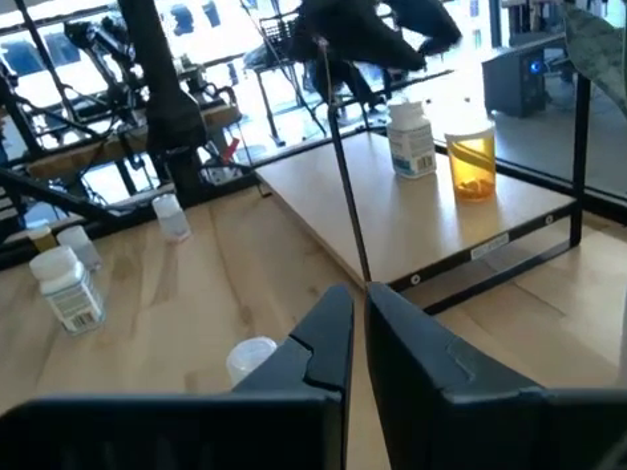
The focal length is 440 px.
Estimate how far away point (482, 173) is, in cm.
37.8
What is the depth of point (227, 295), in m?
0.434
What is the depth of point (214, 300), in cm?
43.2
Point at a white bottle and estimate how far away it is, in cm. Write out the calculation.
Position in the image: (408, 138)
Opposite edges: (404, 98), (417, 177)
Size in pixels = √((417 − 404)² + (177 − 98)²) = 80 px
Actual size ≈ 8.1 cm
Distance = focal length × actual size / size in pixels = 440 × 8.1 / 80 = 44.5 cm
